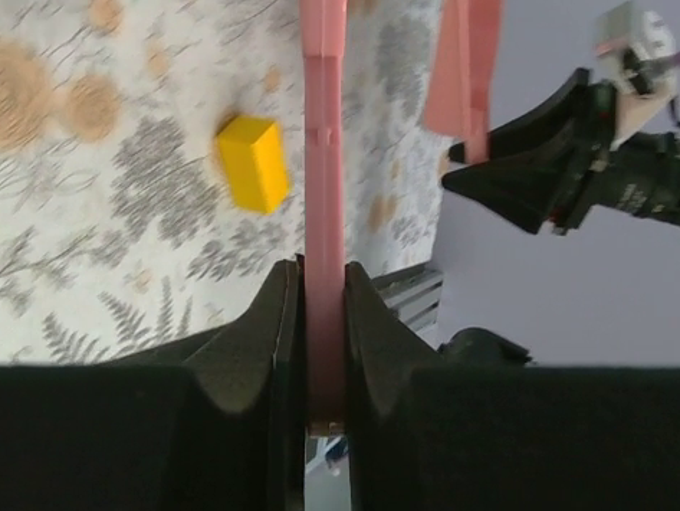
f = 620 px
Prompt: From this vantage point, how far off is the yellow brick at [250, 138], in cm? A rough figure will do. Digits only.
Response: 33

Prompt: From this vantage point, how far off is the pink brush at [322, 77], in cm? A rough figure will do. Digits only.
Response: 12

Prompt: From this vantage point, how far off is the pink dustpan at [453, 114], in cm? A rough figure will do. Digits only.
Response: 38

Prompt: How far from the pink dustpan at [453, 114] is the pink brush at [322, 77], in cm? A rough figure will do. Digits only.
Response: 27

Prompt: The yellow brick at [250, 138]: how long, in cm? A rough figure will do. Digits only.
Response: 6

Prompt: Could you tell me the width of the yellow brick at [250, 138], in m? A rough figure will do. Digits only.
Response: 0.03

